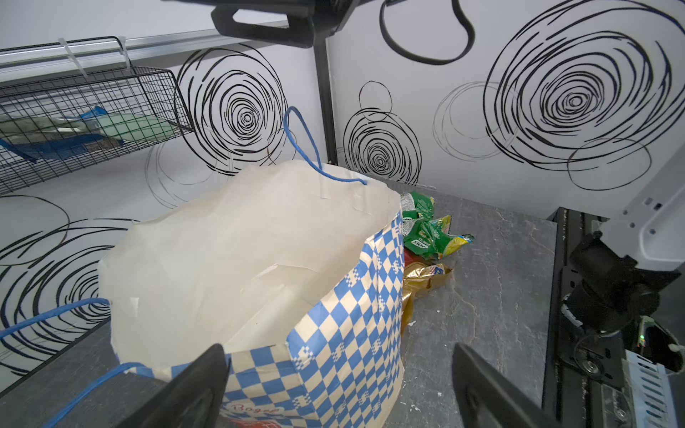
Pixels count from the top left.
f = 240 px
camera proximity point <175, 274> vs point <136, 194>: Point <175, 274>.
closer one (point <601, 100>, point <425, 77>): Point <601, 100>.
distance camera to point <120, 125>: 32.7cm.
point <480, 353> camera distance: 37.7cm.
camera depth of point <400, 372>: 33.2cm.
